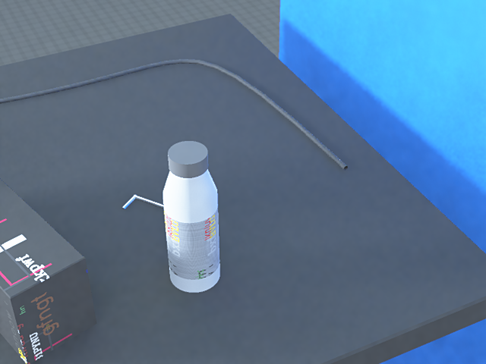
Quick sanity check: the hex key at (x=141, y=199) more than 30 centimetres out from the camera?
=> yep
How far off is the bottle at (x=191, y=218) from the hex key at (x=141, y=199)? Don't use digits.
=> fifteen centimetres
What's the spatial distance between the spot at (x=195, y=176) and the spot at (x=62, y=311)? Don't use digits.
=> fourteen centimetres
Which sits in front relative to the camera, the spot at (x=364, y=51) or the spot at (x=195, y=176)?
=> the spot at (x=195, y=176)
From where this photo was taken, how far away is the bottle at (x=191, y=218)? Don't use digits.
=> sixty-two centimetres
